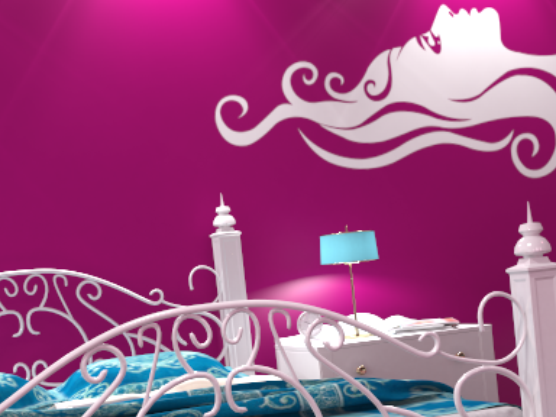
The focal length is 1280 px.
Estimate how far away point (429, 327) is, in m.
5.102
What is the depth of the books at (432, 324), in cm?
509.7
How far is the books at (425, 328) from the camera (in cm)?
509.6
